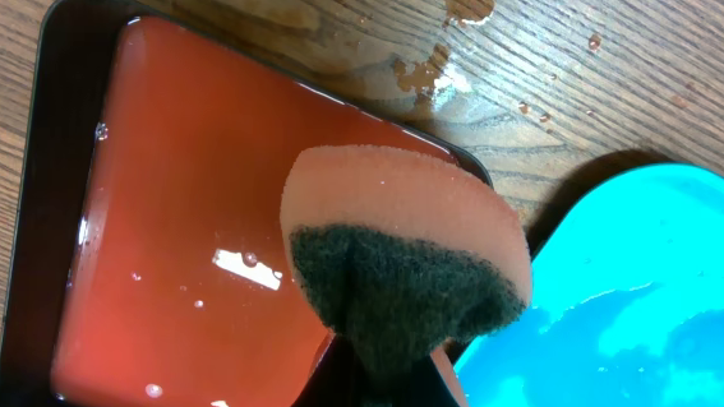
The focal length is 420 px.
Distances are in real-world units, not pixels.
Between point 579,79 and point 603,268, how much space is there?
0.103 meters

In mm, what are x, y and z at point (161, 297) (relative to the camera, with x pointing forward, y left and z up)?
(244, 116, -55)

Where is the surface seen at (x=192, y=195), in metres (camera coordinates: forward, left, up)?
(0.218, 0.088, 0.004)

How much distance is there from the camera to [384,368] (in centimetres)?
7.0

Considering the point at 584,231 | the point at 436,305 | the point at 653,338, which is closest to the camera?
the point at 436,305

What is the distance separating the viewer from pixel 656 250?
8.40 inches

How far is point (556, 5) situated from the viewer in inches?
6.94

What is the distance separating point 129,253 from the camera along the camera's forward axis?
0.766 feet

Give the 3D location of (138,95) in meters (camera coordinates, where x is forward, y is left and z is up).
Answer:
(0.198, 0.106, 0.052)

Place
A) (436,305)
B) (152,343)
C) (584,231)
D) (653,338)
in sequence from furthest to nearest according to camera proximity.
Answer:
(152,343) > (653,338) > (584,231) > (436,305)

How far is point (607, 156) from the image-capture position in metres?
0.200

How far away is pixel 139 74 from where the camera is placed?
194 millimetres

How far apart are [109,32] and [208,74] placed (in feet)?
0.140

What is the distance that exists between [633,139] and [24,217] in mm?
284

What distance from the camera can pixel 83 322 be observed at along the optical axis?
25.2 centimetres

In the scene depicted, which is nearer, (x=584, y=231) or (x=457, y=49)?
(x=457, y=49)

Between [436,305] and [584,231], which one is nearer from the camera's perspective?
[436,305]

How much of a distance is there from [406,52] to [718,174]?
167mm

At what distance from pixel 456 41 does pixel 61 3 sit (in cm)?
15.4

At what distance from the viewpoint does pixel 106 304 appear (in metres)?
0.247

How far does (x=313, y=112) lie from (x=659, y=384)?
0.261 metres

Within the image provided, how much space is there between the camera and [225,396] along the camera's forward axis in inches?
10.68
